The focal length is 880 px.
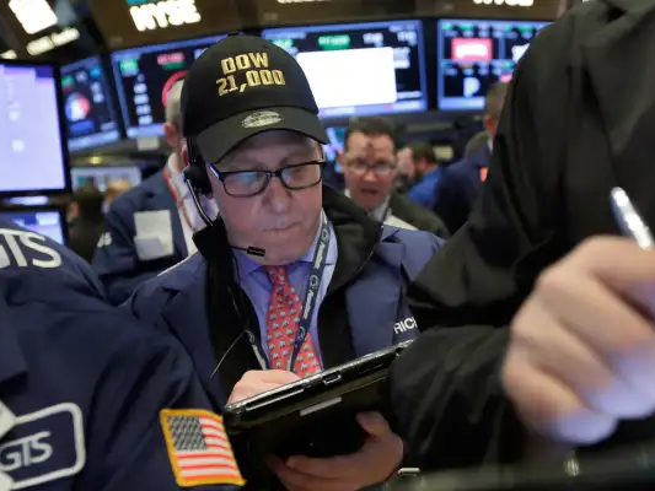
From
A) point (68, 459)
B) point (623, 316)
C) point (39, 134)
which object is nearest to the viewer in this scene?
point (623, 316)

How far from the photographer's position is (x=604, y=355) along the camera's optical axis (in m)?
0.49

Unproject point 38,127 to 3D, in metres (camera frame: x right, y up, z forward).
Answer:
(-0.95, 0.39, 2.89)

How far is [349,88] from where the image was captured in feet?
14.0

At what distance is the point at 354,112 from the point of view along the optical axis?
431 cm

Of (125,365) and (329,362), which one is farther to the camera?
(329,362)

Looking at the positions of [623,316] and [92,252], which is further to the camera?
[92,252]

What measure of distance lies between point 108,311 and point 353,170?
243 centimetres

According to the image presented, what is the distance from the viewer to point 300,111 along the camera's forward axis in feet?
5.94

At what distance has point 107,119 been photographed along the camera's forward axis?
4.87 metres

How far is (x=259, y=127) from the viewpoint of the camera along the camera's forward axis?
175 centimetres

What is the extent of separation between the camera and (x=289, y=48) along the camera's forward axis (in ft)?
14.0

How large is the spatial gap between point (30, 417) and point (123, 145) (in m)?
4.05

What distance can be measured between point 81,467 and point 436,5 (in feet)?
12.3

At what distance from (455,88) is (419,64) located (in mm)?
262

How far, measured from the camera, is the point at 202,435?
4.20 feet

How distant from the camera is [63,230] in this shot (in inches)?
116

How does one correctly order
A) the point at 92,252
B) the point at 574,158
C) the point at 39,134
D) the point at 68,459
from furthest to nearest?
the point at 92,252
the point at 39,134
the point at 68,459
the point at 574,158

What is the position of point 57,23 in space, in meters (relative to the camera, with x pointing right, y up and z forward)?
(-1.47, 1.21, 4.79)

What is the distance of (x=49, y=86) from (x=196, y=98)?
1.24 metres

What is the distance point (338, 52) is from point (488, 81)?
93 cm

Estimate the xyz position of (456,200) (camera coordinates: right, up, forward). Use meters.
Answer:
(0.61, 0.21, 4.19)

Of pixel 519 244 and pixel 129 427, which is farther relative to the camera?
pixel 129 427
